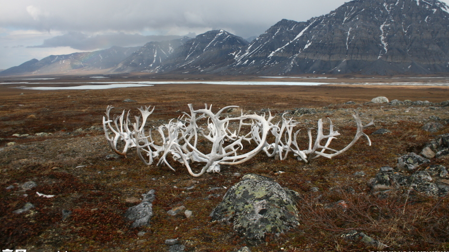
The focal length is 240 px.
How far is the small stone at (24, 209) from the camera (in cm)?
426.6
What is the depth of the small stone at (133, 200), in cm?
517.6
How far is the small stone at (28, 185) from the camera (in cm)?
518.4
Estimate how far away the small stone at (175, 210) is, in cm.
482.0
